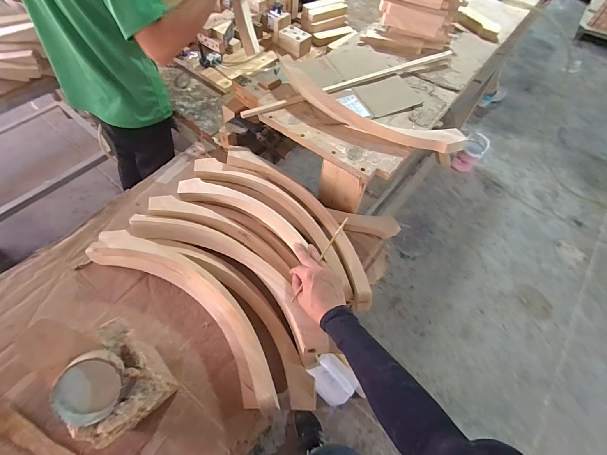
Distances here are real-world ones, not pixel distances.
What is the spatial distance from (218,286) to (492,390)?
132.5 centimetres

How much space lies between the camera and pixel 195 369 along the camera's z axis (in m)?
0.641

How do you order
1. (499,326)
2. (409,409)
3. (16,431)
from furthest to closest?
(499,326) > (16,431) > (409,409)

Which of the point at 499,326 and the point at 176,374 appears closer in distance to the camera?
the point at 176,374

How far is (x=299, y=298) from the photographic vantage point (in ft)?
1.915

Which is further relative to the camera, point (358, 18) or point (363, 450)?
point (358, 18)

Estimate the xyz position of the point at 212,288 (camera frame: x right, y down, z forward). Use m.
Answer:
(-0.183, 0.121, 0.644)

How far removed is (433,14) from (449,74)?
183mm

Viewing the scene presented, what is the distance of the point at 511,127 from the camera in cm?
193.9

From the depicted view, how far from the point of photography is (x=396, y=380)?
0.430 m

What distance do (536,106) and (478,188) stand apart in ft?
1.876

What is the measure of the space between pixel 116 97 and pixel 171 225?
1.526 ft

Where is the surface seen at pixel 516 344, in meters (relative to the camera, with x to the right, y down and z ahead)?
(0.948, 0.518, 1.455)

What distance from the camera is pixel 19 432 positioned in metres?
0.560

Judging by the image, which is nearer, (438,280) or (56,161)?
(438,280)

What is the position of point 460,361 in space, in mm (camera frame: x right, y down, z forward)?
(681, 576, 1412)

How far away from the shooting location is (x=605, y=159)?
195.2cm

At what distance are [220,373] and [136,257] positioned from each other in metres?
0.297

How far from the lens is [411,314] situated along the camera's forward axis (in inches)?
58.58

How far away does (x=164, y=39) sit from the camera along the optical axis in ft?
2.199

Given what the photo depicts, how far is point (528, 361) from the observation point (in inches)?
56.31

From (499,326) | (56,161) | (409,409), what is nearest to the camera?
(409,409)

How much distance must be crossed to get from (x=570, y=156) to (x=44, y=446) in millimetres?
2467
